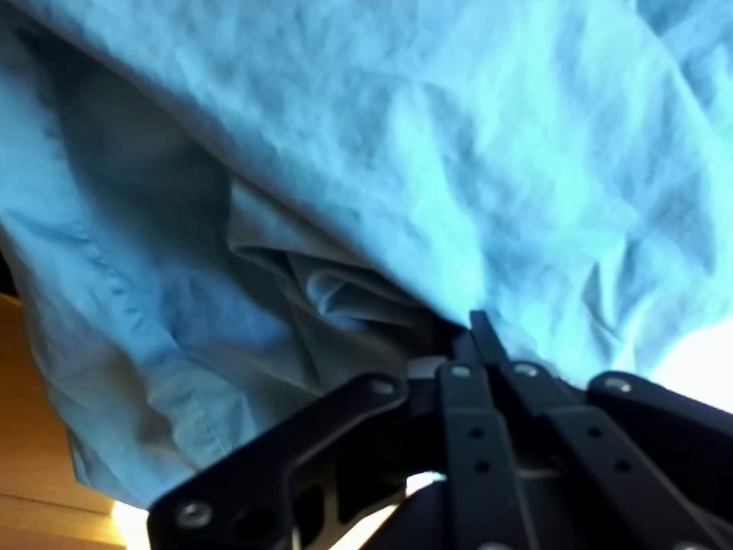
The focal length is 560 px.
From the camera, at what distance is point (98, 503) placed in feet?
1.086

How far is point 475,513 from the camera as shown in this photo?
76mm

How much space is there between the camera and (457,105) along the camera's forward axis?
0.149 metres

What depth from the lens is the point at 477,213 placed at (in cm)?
15.8

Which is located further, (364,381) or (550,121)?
(550,121)

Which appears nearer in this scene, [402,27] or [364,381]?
[364,381]

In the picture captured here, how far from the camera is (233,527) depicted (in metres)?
0.083

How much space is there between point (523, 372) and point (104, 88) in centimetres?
13.4

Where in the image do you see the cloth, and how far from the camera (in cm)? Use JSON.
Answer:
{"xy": [560, 153], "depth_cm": 16.4}

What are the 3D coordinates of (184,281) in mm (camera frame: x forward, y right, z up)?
(171, -56, -2)

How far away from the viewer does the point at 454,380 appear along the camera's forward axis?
0.123 m

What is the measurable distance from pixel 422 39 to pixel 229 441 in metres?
0.127

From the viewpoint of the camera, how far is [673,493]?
8.0 cm

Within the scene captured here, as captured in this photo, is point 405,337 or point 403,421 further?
point 405,337

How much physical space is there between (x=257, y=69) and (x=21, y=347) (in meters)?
0.217

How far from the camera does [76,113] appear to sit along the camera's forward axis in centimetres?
15.9

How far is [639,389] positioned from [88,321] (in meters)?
0.143

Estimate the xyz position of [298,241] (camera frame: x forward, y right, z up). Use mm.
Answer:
(148, -18, 9)
